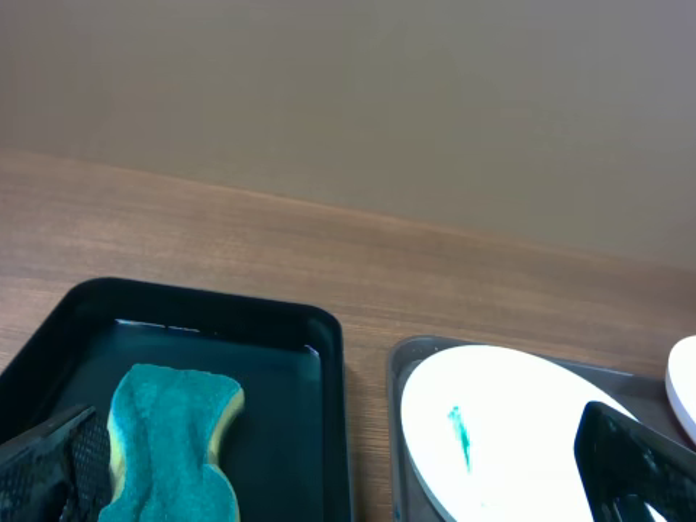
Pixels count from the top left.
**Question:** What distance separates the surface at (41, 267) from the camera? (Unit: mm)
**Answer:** 389 mm

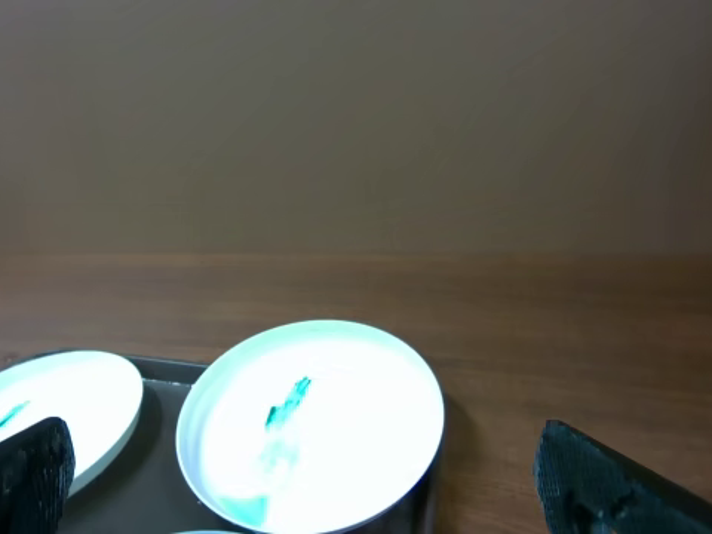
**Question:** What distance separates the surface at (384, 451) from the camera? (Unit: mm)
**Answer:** 322 mm

